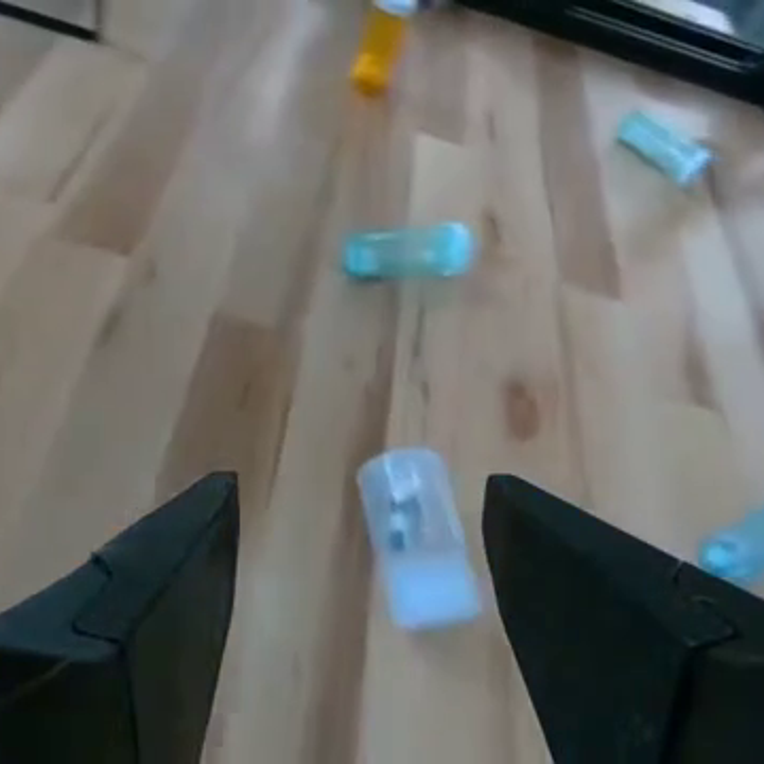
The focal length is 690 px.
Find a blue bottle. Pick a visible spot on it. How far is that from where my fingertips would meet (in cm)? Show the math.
Where the fingertips would meet: pixel (376, 508), depth ≈ 11.0 cm
Blue bottle: pixel (400, 253), depth ≈ 35.0 cm
Forward = object depth − fingertip depth = 35.0 − 11.0 = 24.0 cm
Right of the fingertips ≈ 3.5 cm
Down from the fingertips ≈ -8.7 cm
Total distance = √(forward² + right² + down²) = √(24.0² + 3.5² + (-8.7)²) = 25.8 cm
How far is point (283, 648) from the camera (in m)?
0.240
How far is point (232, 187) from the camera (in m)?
0.368
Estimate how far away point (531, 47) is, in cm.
55.1
